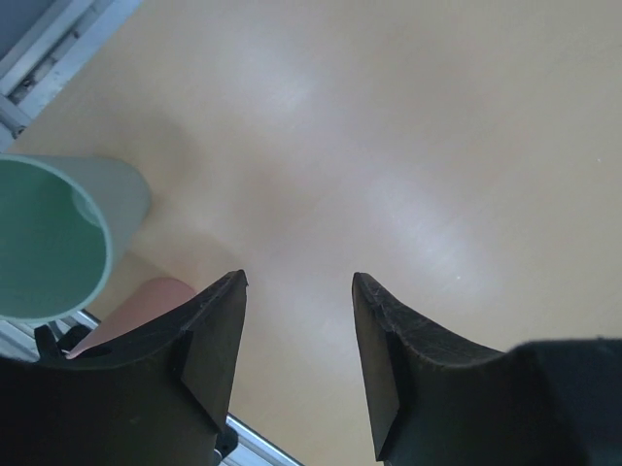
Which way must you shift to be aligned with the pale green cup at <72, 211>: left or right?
Left
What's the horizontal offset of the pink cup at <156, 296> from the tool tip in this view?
117 mm to the left
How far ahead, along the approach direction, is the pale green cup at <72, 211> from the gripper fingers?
About 119 mm
